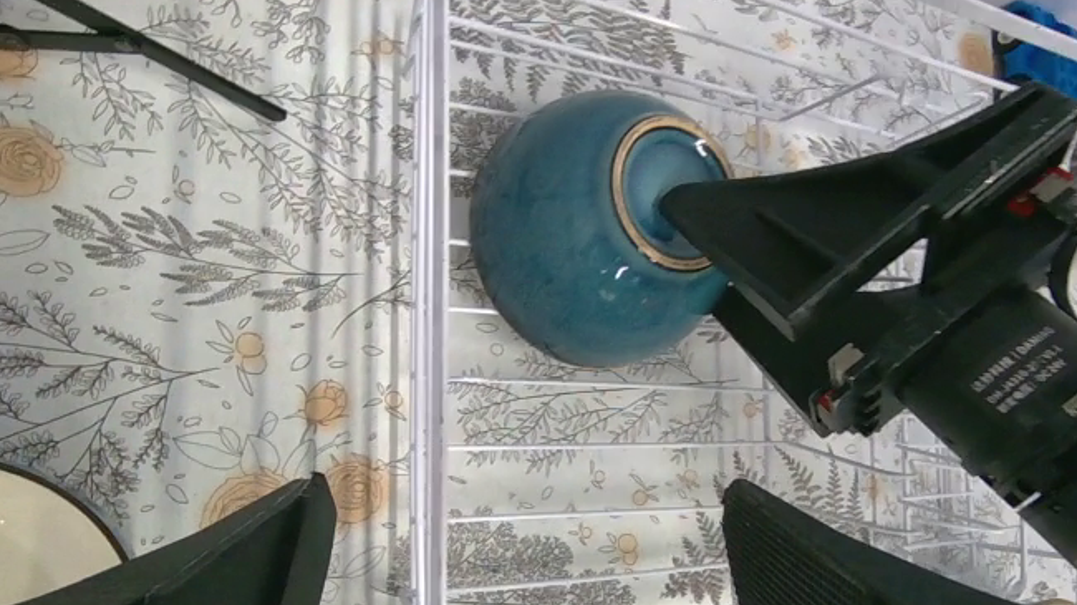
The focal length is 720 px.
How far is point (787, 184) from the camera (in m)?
0.243
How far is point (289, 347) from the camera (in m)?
0.298
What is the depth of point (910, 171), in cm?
21.9
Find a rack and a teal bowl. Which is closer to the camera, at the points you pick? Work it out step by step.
Rack: pixel (507, 53), depth ≈ 35.1 cm
Teal bowl: pixel (600, 282), depth ≈ 27.3 cm
Comparison: 27.3 < 35.1
Closer to the camera: teal bowl
